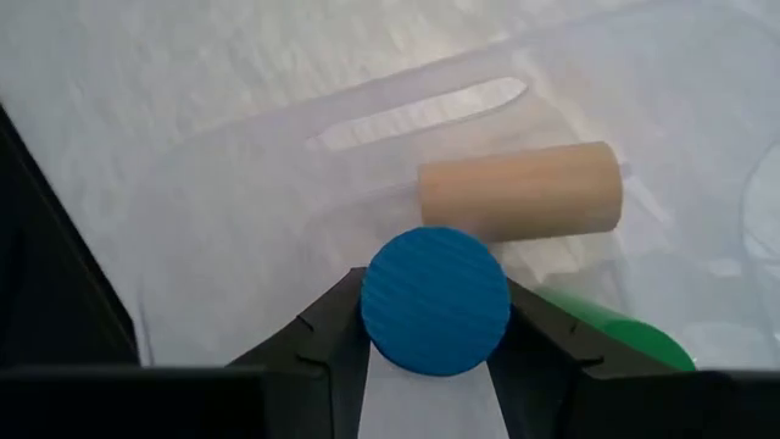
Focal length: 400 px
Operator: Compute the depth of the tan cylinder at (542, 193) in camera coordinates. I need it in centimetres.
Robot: 12.1 cm
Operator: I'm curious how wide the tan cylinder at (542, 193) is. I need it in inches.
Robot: 1.1 in
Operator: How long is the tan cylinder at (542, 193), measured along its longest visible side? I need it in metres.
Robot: 0.061 m
